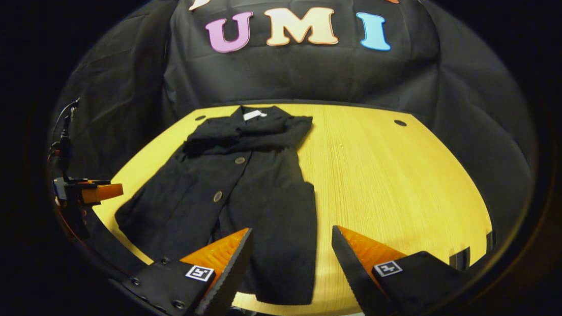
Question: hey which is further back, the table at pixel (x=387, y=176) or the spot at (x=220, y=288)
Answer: I think the table at pixel (x=387, y=176).

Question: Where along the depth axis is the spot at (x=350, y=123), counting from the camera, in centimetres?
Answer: It's roughly 50.7 cm from the lens.

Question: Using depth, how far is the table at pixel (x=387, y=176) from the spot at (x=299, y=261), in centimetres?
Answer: Approximately 24.9 cm.

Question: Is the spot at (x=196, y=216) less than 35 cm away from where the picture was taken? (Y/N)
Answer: Y

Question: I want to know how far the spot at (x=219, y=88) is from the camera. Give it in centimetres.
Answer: 91.1 cm from the camera.

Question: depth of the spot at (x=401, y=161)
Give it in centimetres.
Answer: Roughly 32.6 cm.

